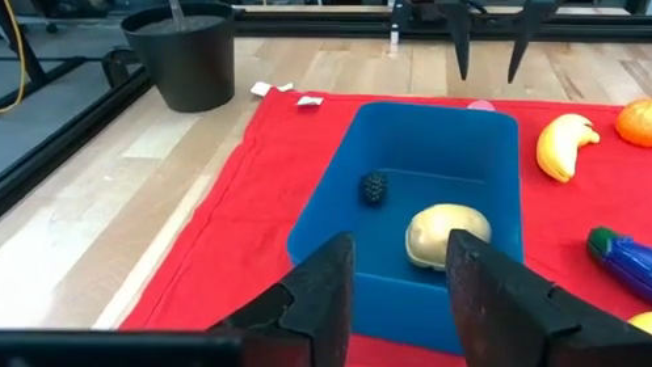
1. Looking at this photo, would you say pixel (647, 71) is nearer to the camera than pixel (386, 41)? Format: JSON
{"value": true}
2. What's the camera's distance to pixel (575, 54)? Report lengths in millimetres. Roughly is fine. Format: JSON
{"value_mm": 565}
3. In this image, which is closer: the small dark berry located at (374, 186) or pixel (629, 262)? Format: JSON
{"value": "pixel (629, 262)"}
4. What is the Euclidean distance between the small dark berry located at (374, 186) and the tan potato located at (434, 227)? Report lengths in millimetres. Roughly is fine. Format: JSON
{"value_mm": 78}
